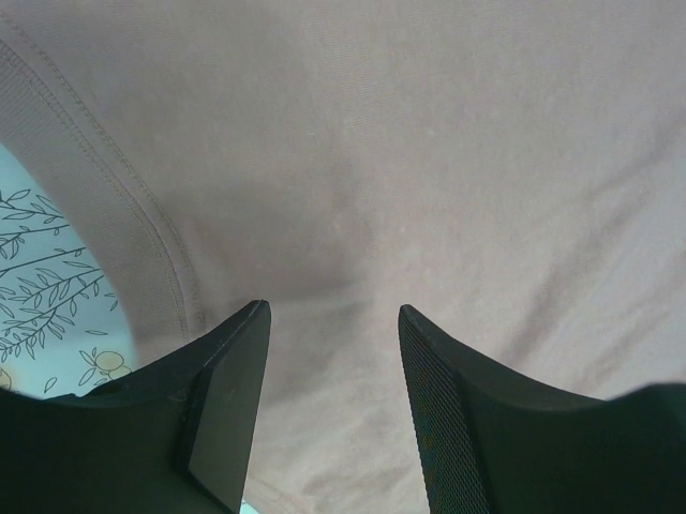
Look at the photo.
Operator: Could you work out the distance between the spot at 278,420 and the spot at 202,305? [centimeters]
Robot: 7.4 centimeters
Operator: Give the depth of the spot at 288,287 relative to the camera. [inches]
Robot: 6.7 inches
